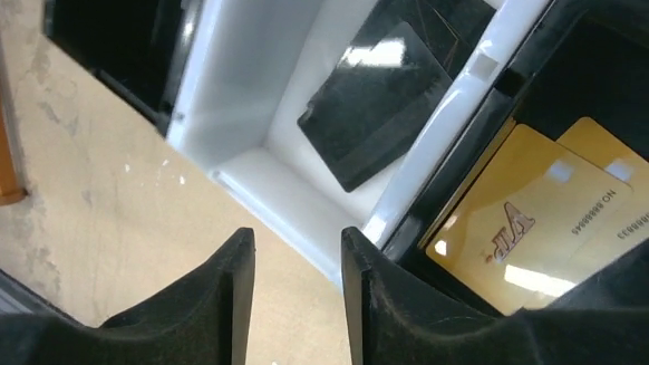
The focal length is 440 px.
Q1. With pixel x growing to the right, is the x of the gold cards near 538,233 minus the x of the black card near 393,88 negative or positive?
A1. positive

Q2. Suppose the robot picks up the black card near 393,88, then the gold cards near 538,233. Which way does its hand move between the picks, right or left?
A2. right

